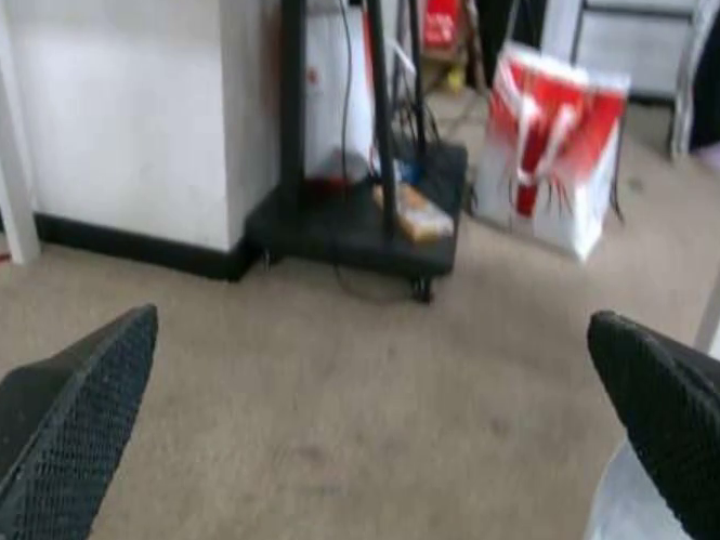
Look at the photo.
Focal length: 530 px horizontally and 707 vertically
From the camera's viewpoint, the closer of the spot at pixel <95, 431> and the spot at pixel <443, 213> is the spot at pixel <95, 431>.
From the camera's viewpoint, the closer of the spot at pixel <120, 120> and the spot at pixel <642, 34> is the spot at pixel <120, 120>.
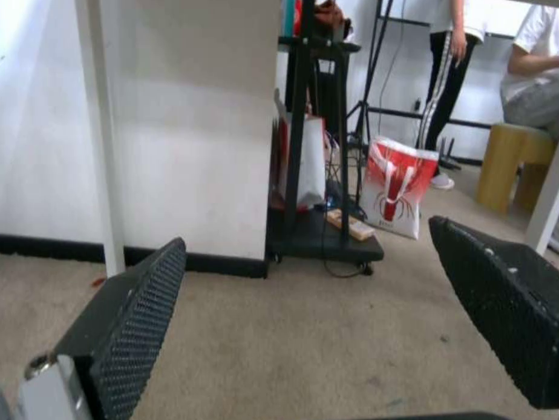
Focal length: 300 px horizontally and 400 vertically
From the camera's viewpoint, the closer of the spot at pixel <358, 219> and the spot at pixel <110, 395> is the spot at pixel <110, 395>.
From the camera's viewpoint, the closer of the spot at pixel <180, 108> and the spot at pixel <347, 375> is the spot at pixel <347, 375>.
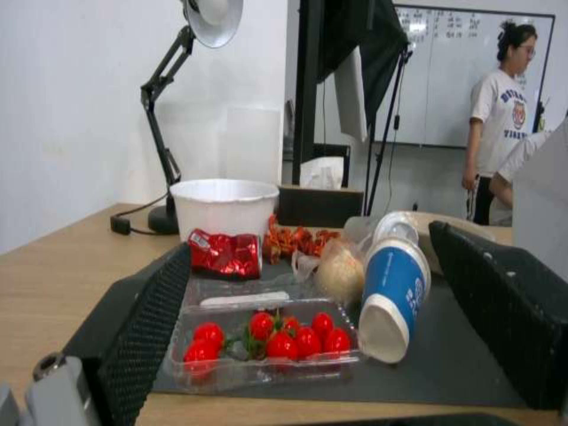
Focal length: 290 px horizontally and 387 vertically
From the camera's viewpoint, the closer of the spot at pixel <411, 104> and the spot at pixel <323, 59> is the spot at pixel <323, 59>.
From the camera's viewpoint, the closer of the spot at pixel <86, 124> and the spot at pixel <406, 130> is the spot at pixel <86, 124>.
